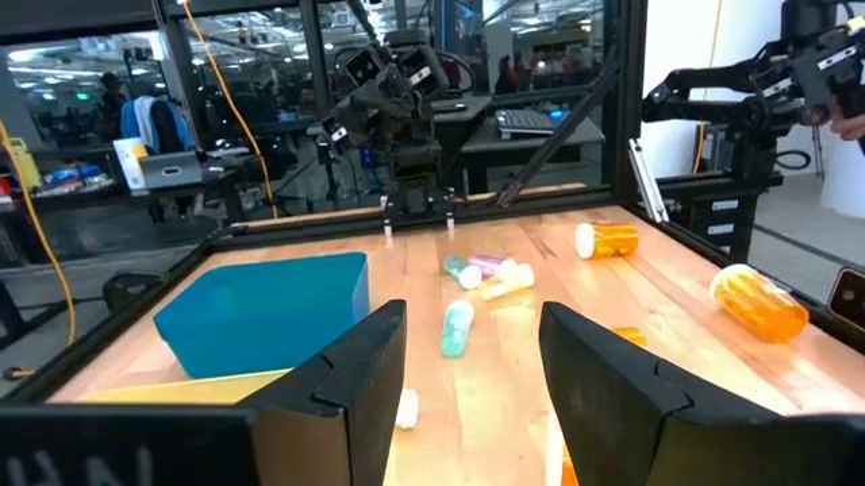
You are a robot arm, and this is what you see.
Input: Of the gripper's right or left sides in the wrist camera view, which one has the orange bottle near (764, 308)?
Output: right
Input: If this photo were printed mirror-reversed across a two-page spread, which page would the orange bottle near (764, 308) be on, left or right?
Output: left
